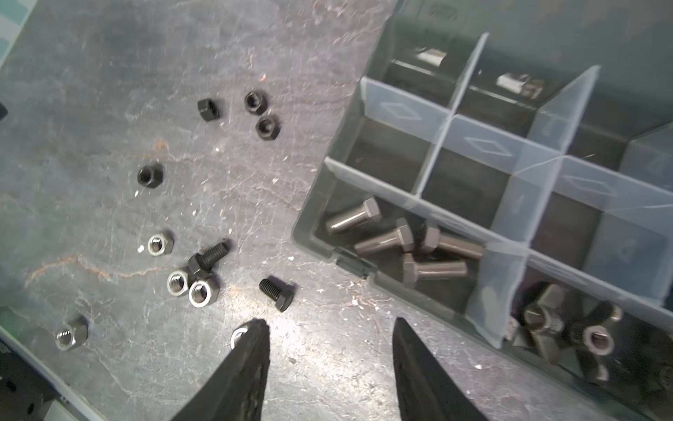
Suppose a hand presses on the camera-view left side of the silver nut near (204, 290) and shoves it sideways; will the silver nut near (204, 290) go away from the gripper or toward the gripper?
Answer:
Toward the gripper.
For someone behind the camera facing the same way, is the silver nut near (204, 290) on their right-hand side?
Answer:
No.
